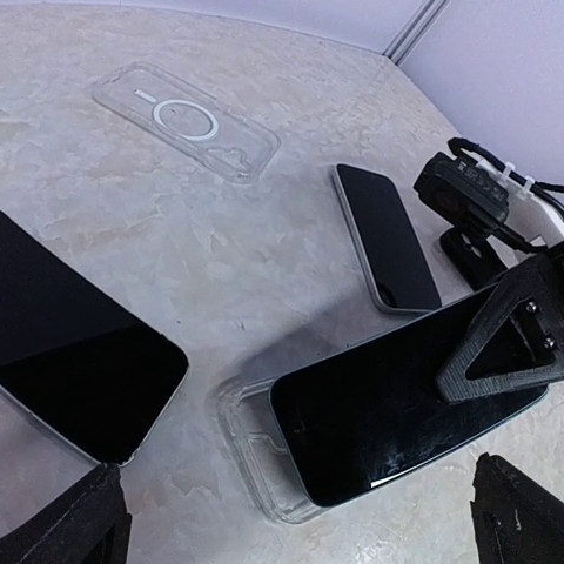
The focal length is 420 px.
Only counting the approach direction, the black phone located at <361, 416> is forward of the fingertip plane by 7.7 cm.
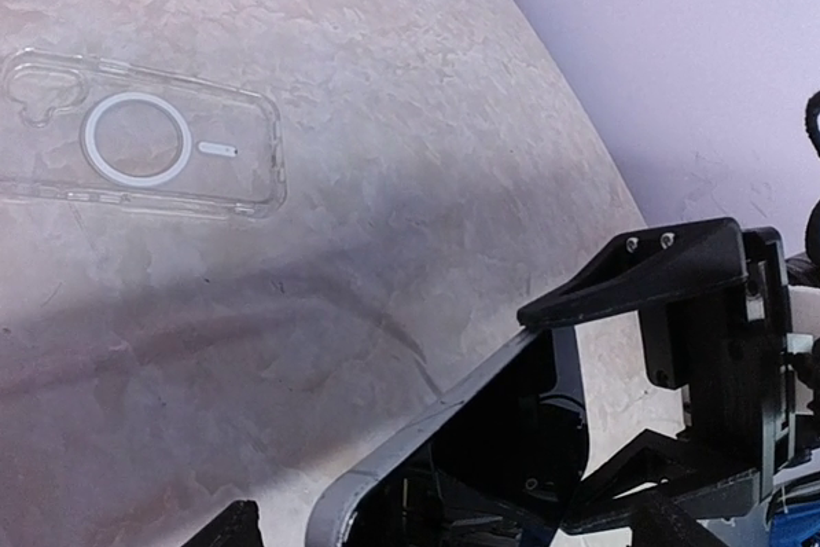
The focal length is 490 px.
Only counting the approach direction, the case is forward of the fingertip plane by 12.8 cm.
